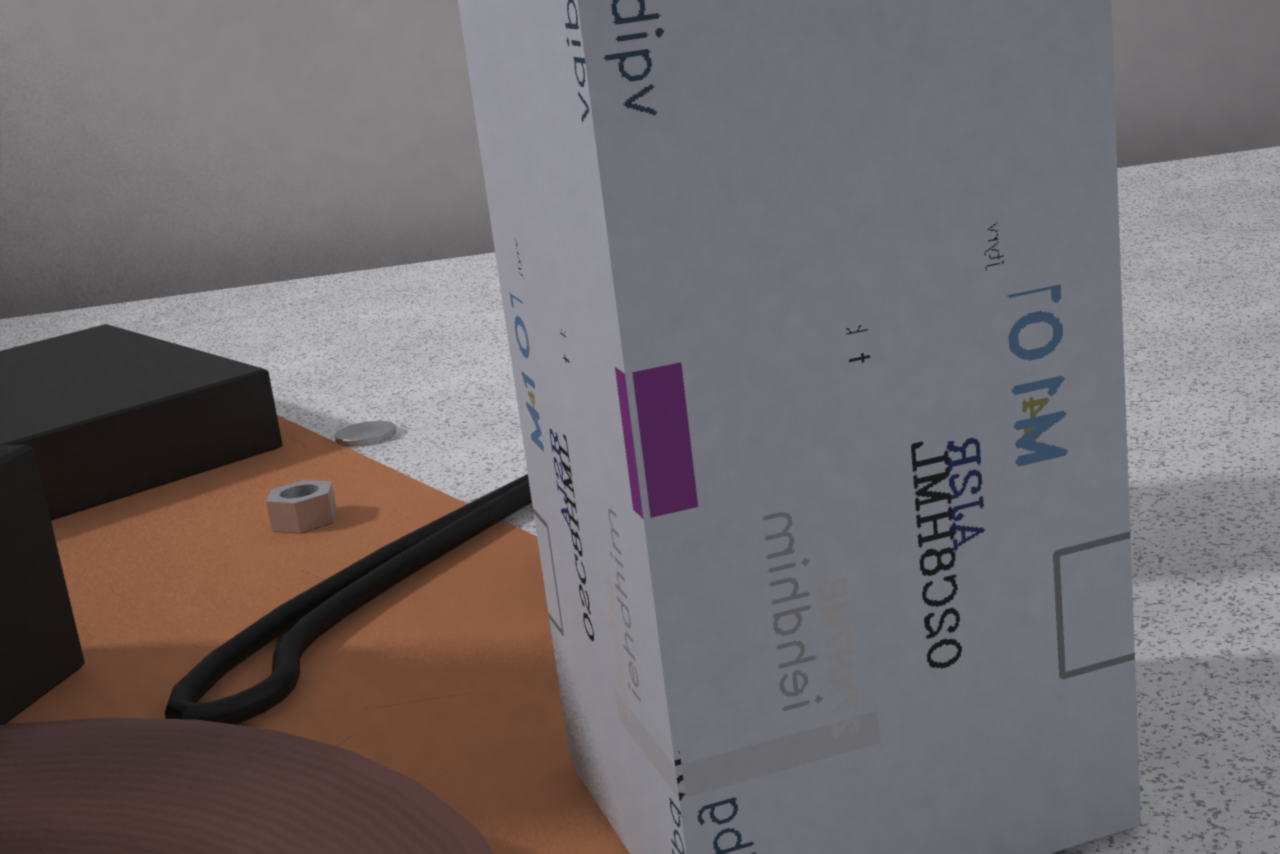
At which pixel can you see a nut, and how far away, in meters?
[301,506], 0.431 meters

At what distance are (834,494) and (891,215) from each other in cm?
3.8

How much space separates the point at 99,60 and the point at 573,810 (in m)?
0.588

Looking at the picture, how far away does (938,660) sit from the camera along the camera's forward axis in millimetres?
237

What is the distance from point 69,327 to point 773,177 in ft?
1.891

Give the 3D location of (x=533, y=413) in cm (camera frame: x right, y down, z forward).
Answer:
(-1.7, -0.2, 26.8)

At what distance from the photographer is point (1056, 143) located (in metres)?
0.223

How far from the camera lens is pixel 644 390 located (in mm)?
213

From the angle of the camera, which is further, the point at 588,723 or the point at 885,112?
the point at 588,723

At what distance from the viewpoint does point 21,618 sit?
34.7 cm

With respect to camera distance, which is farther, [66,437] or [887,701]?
[66,437]

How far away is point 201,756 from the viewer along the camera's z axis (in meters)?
0.282

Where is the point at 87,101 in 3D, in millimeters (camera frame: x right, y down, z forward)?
(-254, -150, 774)

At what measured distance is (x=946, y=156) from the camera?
0.218 meters

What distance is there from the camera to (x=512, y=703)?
32.4cm

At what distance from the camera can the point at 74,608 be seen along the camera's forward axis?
15.79 inches

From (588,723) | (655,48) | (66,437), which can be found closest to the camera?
(655,48)

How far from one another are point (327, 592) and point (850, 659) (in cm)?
17.8
